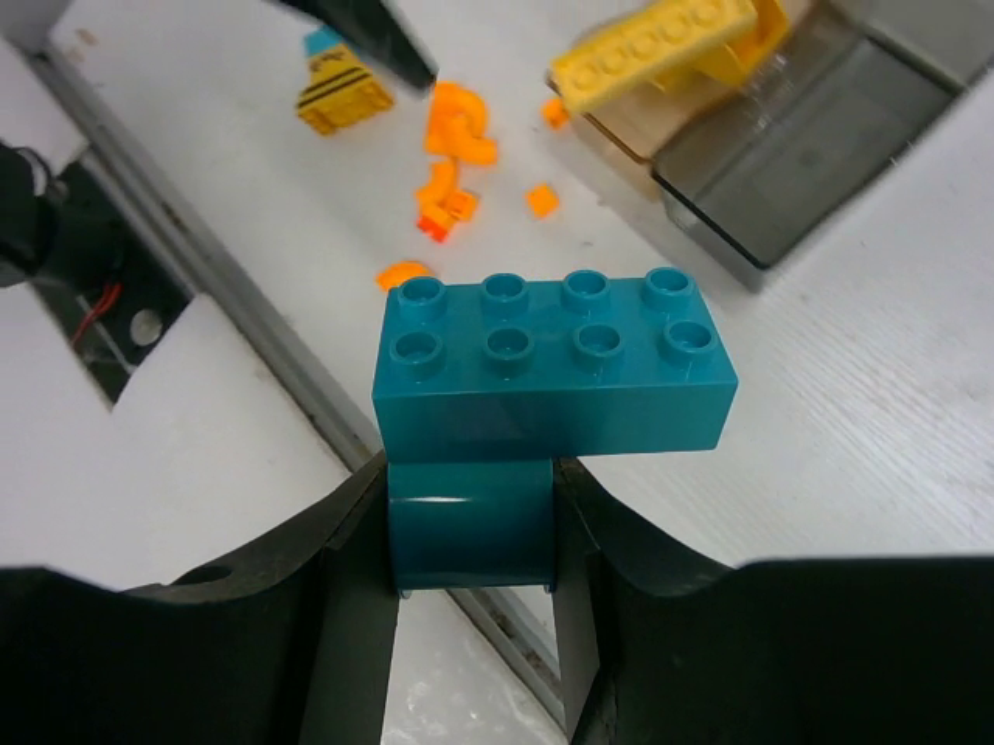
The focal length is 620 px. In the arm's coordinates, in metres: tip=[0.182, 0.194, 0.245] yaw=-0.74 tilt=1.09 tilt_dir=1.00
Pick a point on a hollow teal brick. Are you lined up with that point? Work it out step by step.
Hollow teal brick: at (505, 368)
Spot straight below the gripper: (478, 456)
Error right in the image ~ 0.020 m
Error up in the image ~ 0.012 m
Image right, in the arm's axes = (cos(yaw), sin(yaw)) = (cos(-0.74), sin(-0.74)) = (0.738, -0.674)
Image up, in the arm's axes = (-sin(yaw), cos(yaw)) = (0.674, 0.738)
Move = error right * image right + error up * image up = 0.020 * (0.738, -0.674) + 0.012 * (0.674, 0.738) = (0.023, -0.005) m
Target = tip + move = (0.182, 0.194) + (0.023, -0.005) = (0.205, 0.189) m
Length of the move = sqrt(0.023**2 + (-0.005)**2) = 0.024 m
Lined up (within 0.02 m)? 0.024 >= 0.02, so no
